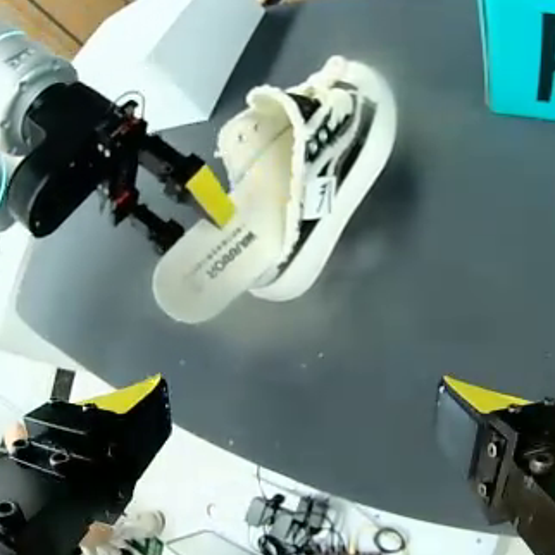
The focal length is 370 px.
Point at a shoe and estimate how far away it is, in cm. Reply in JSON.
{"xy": [305, 150], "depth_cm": 26.4}
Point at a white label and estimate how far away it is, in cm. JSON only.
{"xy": [321, 192], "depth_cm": 29.4}
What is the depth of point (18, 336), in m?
0.950
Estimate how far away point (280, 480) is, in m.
0.849
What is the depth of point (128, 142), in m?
0.229
